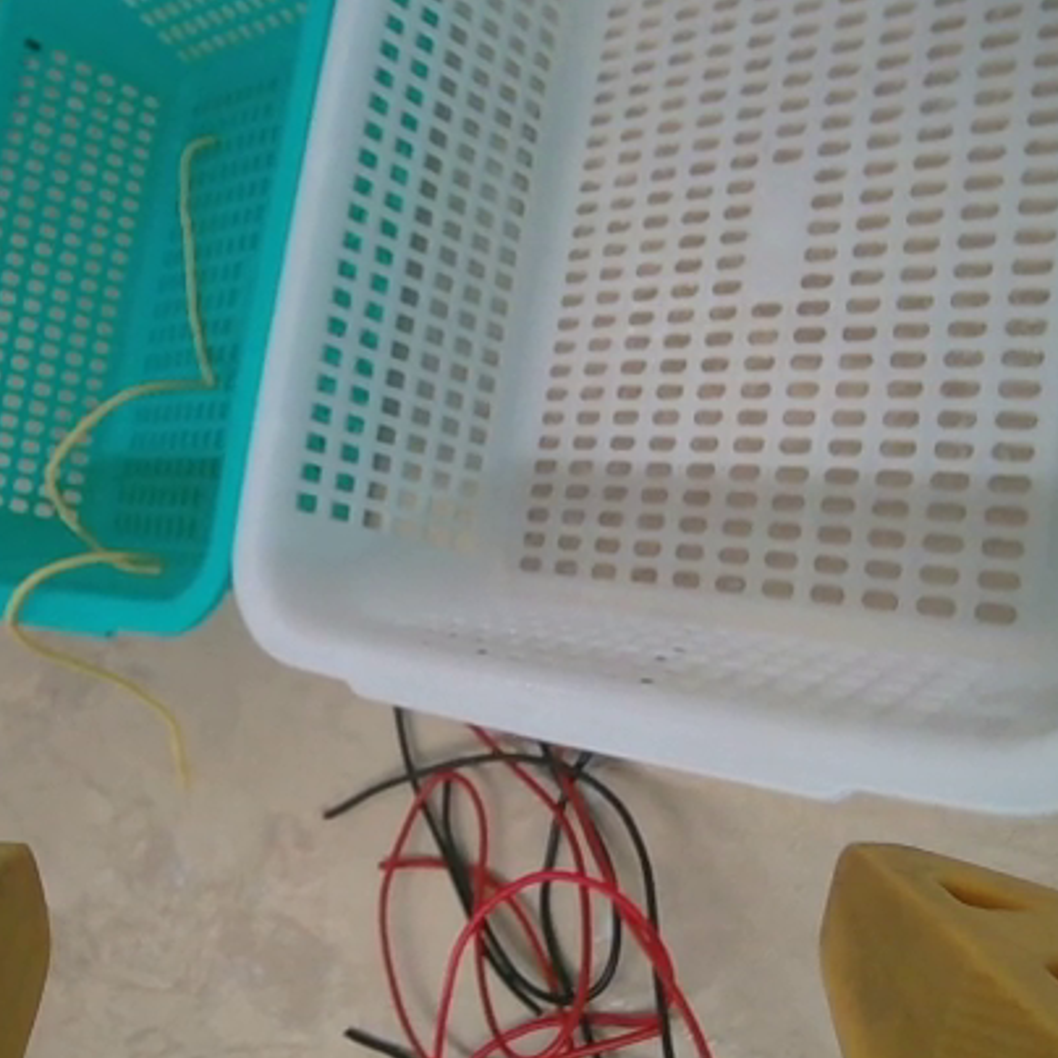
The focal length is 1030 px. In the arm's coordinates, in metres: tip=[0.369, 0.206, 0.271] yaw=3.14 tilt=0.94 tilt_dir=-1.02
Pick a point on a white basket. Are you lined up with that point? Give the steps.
White basket: pixel (760, 381)
Where the gripper would land if lowered straight down: (966, 849)
Error right in the picture ≈ -0.041 m
Error up in the picture ≈ 0.152 m
Picture right, in the arm's axes = (cos(yaw), sin(yaw)) = (cos(3.14), sin(3.14)) = (-1.000, 0.002)
Picture up, in the arm's axes = (-sin(yaw), cos(yaw)) = (-0.002, -1.000)
Move = error right · picture right + error up · picture up = -0.041 · (-1.000, 0.002) + 0.152 · (-0.002, -1.000) = (0.041, -0.152) m
Goal = tip + move = (0.369, 0.206) + (0.041, -0.152) = (0.410, 0.054) m
Length of the move = √(0.041² + (-0.152)²) = 0.157 m
Lined up (within 0.02 m)? 0.157 ≥ 0.02, so no
